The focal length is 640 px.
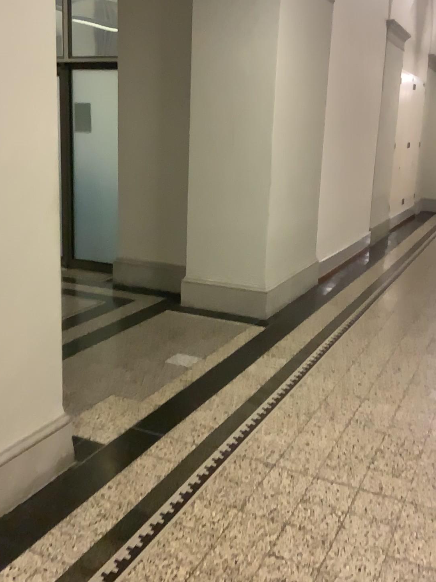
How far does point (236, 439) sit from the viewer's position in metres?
3.29

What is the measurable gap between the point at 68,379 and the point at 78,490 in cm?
122

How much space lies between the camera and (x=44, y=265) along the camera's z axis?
2.76 meters

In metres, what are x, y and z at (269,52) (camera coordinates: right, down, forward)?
(0.40, -1.85, 4.86)

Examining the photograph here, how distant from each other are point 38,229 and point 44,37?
780mm

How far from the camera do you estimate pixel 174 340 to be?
15.3 ft

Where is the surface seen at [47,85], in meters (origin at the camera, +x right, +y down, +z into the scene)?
(-0.70, -0.84, 2.59)

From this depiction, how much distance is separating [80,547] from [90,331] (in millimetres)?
2511

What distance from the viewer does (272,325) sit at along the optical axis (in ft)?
16.2

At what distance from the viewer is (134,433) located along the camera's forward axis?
332cm

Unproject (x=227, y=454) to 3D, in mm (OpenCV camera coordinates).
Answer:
(47, 786, 3145)

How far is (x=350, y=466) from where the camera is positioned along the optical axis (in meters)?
3.08

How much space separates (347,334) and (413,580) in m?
2.62

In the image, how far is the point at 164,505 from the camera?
107 inches

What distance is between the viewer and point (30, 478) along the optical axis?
110 inches

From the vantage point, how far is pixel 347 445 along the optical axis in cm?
328

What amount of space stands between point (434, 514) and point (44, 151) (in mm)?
2227
